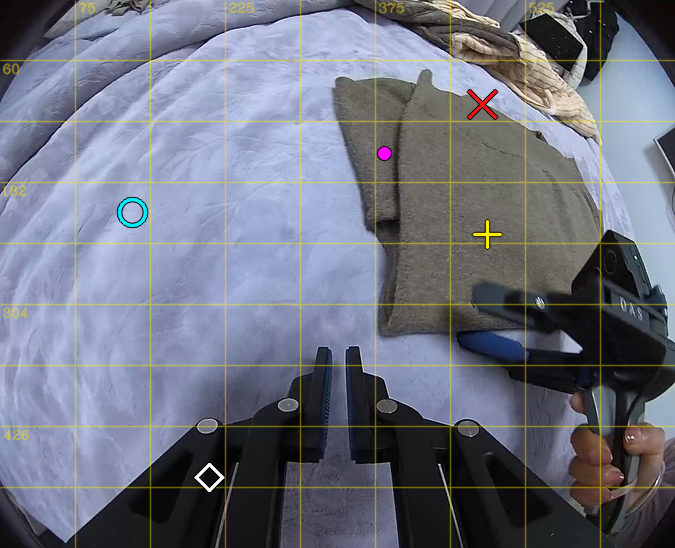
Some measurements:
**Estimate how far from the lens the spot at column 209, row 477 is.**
The range from the camera to the spot at column 209, row 477 is 1.7 inches.

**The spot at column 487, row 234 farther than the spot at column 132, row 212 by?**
The offset in depth of the spot at column 487, row 234 relative to the spot at column 132, row 212 is 2.3 inches.

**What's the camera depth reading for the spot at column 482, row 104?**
The distance from the camera to the spot at column 482, row 104 is 10.2 inches.

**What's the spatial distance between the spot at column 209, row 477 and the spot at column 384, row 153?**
The spot at column 209, row 477 and the spot at column 384, row 153 sit about 9.5 inches from each other.

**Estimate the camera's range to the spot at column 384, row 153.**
The distance from the camera to the spot at column 384, row 153 is 8.1 inches.

